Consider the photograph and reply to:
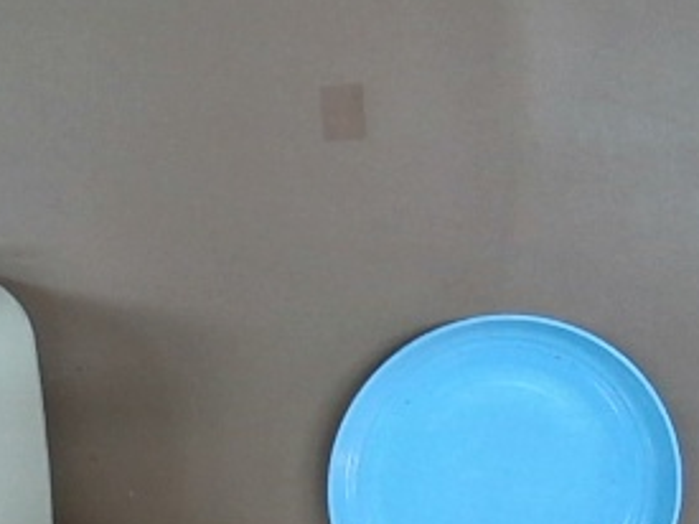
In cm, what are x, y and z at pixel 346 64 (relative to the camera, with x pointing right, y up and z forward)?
(-0.2, 10.6, 56.2)

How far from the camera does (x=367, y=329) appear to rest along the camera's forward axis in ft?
1.850

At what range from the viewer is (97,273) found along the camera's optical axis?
1.847 feet

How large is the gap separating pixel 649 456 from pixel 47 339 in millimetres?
350

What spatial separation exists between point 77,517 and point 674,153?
400 millimetres

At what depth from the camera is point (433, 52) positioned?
0.563m

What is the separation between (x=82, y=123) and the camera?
562 mm

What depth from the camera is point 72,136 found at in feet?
1.844

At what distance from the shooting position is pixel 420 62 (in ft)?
1.846

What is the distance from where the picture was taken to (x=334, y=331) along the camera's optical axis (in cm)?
56.4

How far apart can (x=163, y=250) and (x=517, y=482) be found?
24.2cm

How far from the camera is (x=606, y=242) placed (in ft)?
1.852

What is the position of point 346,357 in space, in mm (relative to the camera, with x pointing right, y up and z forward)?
(-2, -55, 564)

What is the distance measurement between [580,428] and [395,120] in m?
0.202

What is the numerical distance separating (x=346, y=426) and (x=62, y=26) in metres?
0.271

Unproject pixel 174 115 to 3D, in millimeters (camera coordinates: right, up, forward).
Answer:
(-98, 80, 562)

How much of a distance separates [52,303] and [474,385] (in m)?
0.246

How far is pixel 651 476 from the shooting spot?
1.807 feet
